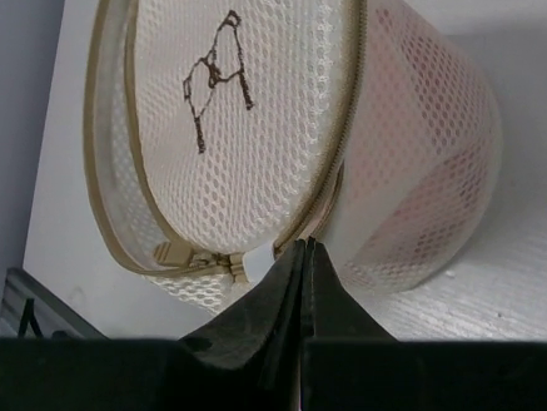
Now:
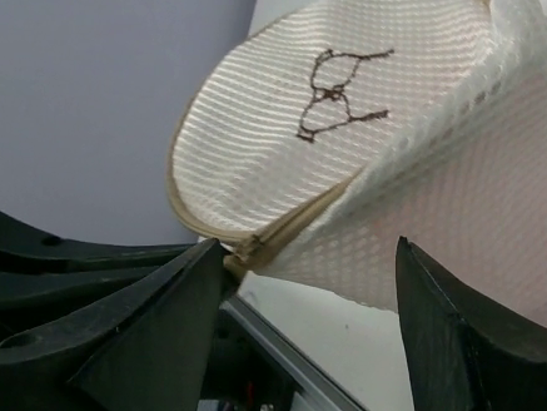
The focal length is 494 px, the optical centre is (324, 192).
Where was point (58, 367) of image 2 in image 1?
on the gripper
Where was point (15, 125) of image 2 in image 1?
out of view
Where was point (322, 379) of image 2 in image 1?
hidden
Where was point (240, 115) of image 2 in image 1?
moved
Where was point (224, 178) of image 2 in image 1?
moved
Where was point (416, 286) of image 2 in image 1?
on the gripper
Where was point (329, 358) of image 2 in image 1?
hidden
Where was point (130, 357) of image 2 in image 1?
on the gripper
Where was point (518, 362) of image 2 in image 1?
on the gripper
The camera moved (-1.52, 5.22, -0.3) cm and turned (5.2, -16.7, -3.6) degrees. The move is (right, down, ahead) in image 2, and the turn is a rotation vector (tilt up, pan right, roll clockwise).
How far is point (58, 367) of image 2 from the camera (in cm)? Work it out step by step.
Match in image 1: it moves with the camera, so can't triangulate
Depth ≈ 6.1 cm
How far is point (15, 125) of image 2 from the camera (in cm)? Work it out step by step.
Match in image 1: out of view, so can't triangulate
Depth ≈ 64.9 cm
